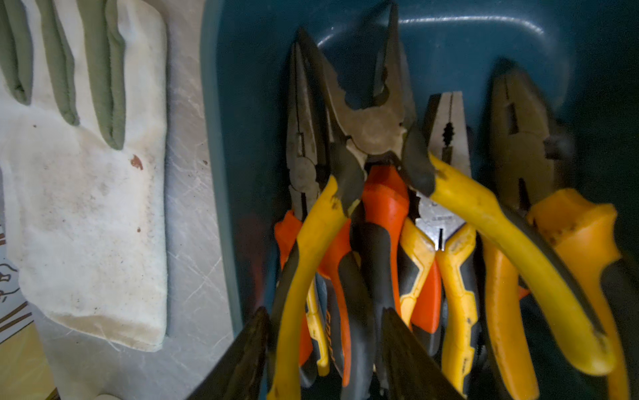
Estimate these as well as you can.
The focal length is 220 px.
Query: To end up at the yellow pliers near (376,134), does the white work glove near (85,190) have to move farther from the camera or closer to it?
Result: closer
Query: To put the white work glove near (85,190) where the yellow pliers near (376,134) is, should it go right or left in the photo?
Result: right
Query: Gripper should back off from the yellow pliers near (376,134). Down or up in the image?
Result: down
